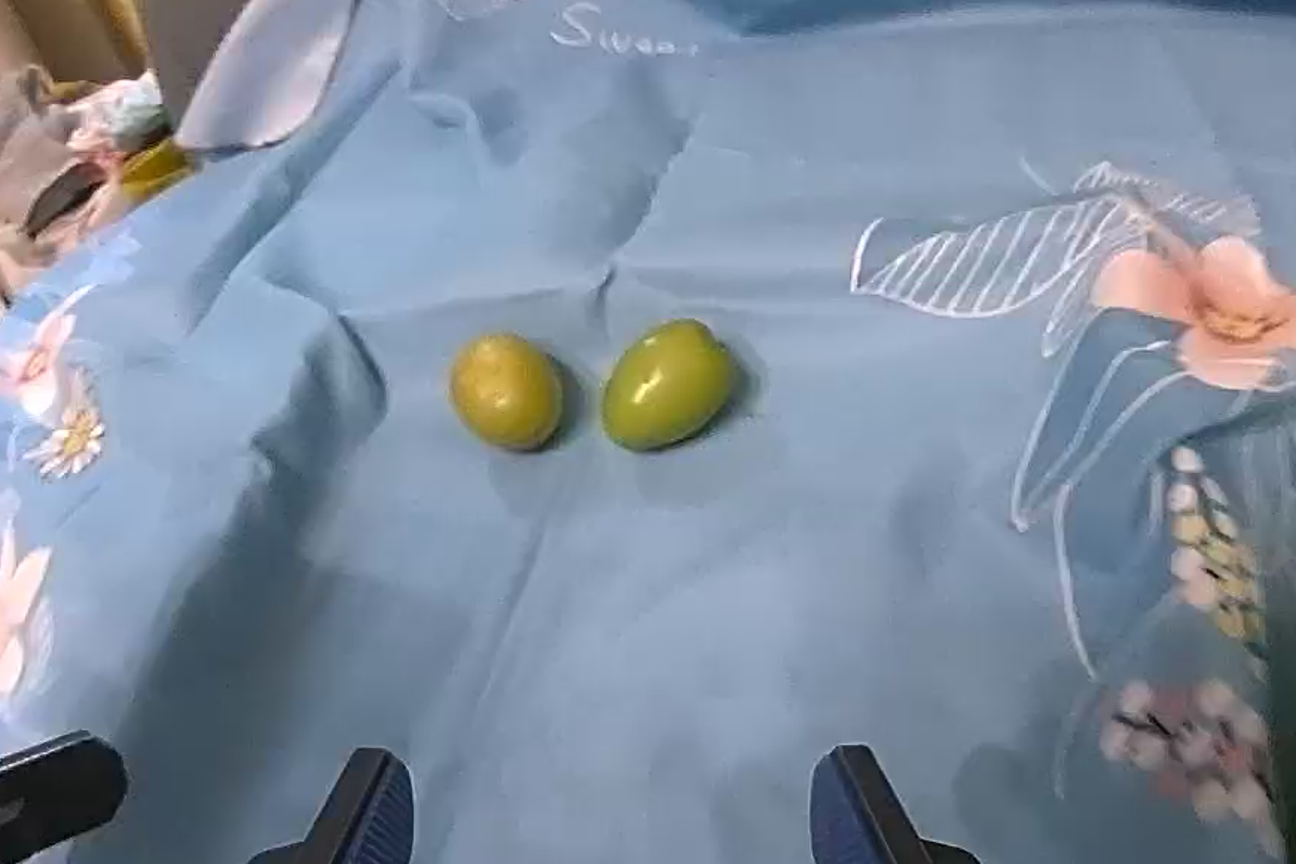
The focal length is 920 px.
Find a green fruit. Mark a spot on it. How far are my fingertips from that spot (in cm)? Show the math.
Where the fingertips would meet: at (626, 782), depth ≈ 12.9 cm
Green fruit: at (668, 385), depth ≈ 27.0 cm
Ahead = object depth − fingertip depth = 27.0 − 12.9 = 14.1 cm
Right of the fingertips ≈ 1.4 cm
Down from the fingertips ≈ -7.9 cm
Total distance = √(ahead² + right² + down²) = √(14.1² + 1.4² + (-7.9)²) = 16.2 cm
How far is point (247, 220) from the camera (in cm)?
45.1
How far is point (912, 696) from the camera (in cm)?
21.0
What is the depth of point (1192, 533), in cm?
17.7
